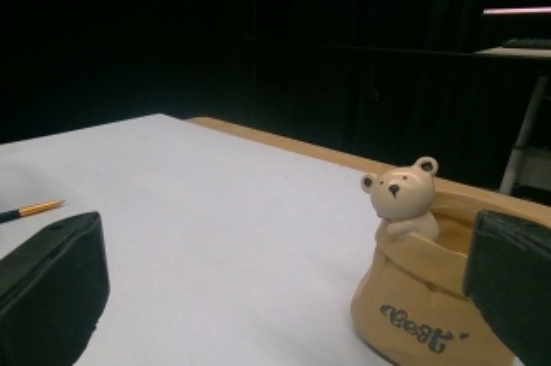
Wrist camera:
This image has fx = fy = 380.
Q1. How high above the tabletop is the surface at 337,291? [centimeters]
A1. 0

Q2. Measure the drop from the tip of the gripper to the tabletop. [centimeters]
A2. 11

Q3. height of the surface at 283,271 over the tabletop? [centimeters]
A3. 0

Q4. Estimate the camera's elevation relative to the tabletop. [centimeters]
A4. 17

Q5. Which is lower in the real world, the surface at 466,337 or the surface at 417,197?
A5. surface at 466,337

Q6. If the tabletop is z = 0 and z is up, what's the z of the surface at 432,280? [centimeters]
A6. 6

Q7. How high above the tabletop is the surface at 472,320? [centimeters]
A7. 5

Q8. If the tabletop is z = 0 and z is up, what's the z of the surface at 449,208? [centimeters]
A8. 7

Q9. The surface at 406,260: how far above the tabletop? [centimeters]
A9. 7

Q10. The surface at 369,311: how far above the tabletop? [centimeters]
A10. 3

